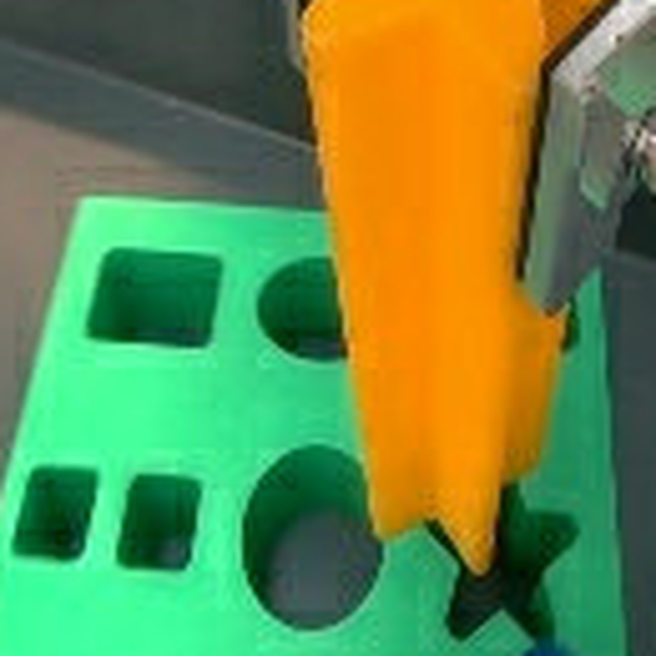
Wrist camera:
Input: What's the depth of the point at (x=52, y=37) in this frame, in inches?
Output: 18.1 inches.
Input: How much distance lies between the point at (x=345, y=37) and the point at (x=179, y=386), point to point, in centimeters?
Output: 22.0 centimeters.
